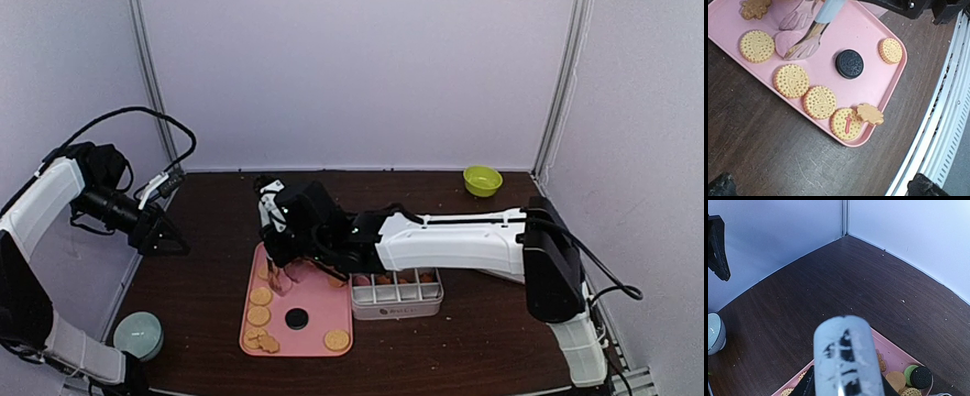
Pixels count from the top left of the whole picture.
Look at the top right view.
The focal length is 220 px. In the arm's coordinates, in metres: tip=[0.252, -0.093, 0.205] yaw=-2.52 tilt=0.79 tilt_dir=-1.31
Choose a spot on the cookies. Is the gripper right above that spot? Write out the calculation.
Cookies: at (792, 81)
Where the gripper would land: (771, 156)
Gap right in the image ≈ 0.022 m
Gap up in the image ≈ 0.101 m
Image right, in the arm's axes = (cos(yaw), sin(yaw)) = (cos(-2.52), sin(-2.52)) = (-0.813, -0.582)
Image up, in the arm's axes = (-sin(yaw), cos(yaw)) = (0.582, -0.813)
Move = gap right * image right + gap up * image up = 0.022 * (-0.813, -0.582) + 0.101 * (0.582, -0.813) = (0.041, -0.095) m
Target = tip + move = (0.252, -0.093) + (0.041, -0.095) = (0.293, -0.188) m
Length of the move = sqrt(0.041^2 + (-0.095)^2) = 0.103 m
Lined up (within 0.02 m)? 0.103 >= 0.02, so no
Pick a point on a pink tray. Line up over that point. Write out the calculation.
Pink tray: at (864, 31)
Where the gripper would land: (771, 156)
Gap right in the image ≈ 0.148 m
Gap up in the image ≈ 0.206 m
Image right, in the arm's axes = (cos(yaw), sin(yaw)) = (cos(-2.52), sin(-2.52)) = (-0.813, -0.582)
Image up, in the arm's axes = (-sin(yaw), cos(yaw)) = (0.582, -0.813)
Move = gap right * image right + gap up * image up = 0.148 * (-0.813, -0.582) + 0.206 * (0.582, -0.813) = (0.000, -0.254) m
Target = tip + move = (0.252, -0.093) + (0.000, -0.254) = (0.252, -0.347) m
Length of the move = sqrt(0.000^2 + (-0.254)^2) = 0.254 m
Already lined up (within 0.02 m)? 0.254 >= 0.02, so no
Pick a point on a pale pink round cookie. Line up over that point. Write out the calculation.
Pale pink round cookie: at (784, 43)
Where the gripper would land: (771, 156)
Gap right in the image ≈ 0.009 m
Gap up in the image ≈ 0.156 m
Image right, in the arm's axes = (cos(yaw), sin(yaw)) = (cos(-2.52), sin(-2.52)) = (-0.813, -0.582)
Image up, in the arm's axes = (-sin(yaw), cos(yaw)) = (0.582, -0.813)
Move = gap right * image right + gap up * image up = 0.009 * (-0.813, -0.582) + 0.156 * (0.582, -0.813) = (0.083, -0.132) m
Target = tip + move = (0.252, -0.093) + (0.083, -0.132) = (0.335, -0.225) m
Length of the move = sqrt(0.083^2 + (-0.132)^2) = 0.156 m
Already lined up (within 0.02 m)? 0.156 >= 0.02, so no
